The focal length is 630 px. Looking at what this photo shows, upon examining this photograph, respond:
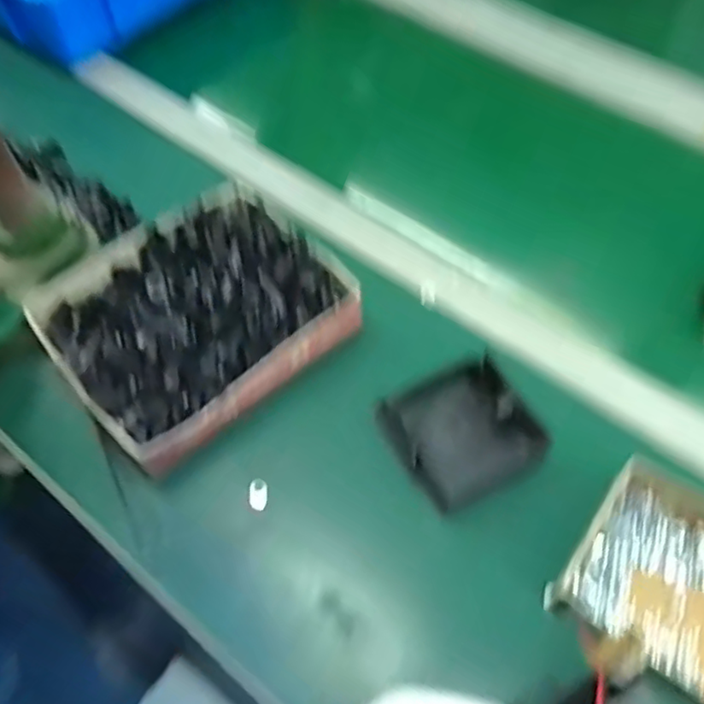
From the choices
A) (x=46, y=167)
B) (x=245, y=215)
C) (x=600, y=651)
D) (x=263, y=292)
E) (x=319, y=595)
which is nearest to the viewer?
(x=600, y=651)

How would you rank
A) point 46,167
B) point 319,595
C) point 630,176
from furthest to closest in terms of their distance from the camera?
point 630,176 > point 46,167 > point 319,595

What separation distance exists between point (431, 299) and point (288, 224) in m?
0.132

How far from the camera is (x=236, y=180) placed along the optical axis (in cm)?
52.7

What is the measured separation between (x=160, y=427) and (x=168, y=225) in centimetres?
17.2

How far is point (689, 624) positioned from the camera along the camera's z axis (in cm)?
39.1

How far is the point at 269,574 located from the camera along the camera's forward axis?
0.410 meters

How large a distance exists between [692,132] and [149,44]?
58.9cm

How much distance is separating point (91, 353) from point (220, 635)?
0.215m

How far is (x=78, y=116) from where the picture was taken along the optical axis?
2.242ft

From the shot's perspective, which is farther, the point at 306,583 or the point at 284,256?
the point at 284,256

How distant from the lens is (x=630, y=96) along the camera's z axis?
26.78 inches

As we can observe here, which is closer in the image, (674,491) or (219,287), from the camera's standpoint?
(674,491)

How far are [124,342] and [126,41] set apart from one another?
399 millimetres

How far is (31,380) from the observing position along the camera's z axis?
483 mm

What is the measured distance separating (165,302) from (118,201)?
0.422ft

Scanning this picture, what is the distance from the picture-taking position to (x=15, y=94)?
0.633 metres

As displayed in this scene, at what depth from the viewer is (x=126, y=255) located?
49.9 centimetres

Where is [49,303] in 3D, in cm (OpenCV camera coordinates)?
(-22.5, -3.6, 47.3)

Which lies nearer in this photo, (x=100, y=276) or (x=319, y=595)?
(x=319, y=595)

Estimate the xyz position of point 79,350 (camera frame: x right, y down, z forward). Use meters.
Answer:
(-0.194, -0.001, 0.451)

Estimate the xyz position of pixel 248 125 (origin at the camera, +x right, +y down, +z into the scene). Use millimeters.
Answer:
(-128, -279, 780)

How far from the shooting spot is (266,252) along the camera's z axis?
49.0 centimetres
